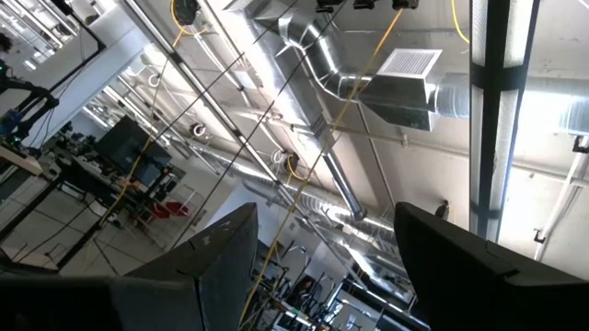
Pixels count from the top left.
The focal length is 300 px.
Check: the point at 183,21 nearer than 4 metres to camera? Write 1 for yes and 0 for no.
1
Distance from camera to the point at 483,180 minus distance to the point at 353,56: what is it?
-0.91 metres
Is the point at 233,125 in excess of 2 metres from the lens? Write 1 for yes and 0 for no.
1
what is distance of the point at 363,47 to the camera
2.49 metres
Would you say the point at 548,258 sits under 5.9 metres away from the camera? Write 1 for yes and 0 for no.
1
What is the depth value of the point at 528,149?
2.33 metres
